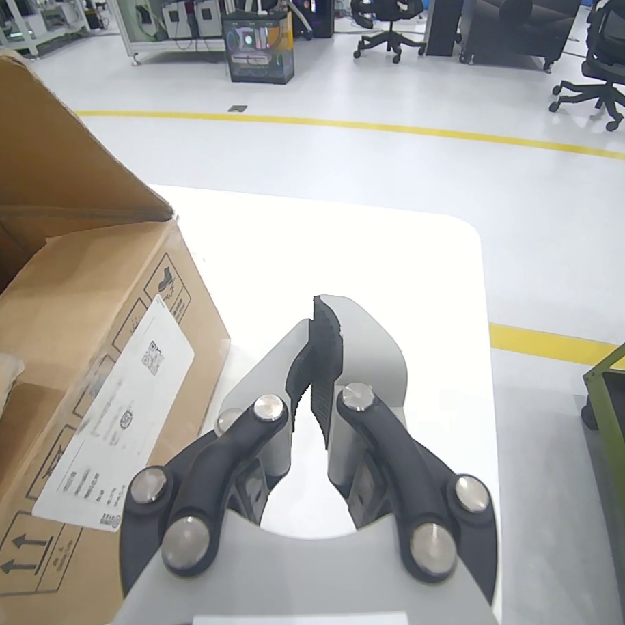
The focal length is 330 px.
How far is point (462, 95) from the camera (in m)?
2.197
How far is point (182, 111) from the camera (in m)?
2.130
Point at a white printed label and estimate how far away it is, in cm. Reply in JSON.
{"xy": [115, 438], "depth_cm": 19.0}
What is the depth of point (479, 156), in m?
1.709
